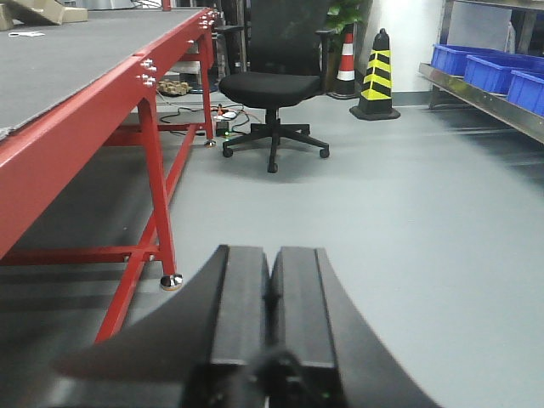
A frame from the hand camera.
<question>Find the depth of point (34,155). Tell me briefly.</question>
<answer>From the lens, point (34,155) is about 0.54 m away.</answer>
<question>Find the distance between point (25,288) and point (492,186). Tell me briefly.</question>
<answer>Between point (25,288) and point (492,186), the distance is 2.09 m.</answer>
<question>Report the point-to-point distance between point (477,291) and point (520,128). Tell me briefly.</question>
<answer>Measured in 3D, the distance from point (477,291) to point (520,128) is 1.07 m.</answer>
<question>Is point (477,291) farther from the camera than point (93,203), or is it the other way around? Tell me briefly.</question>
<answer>Depth comparison of point (477,291) and point (93,203): the farther is point (93,203).</answer>
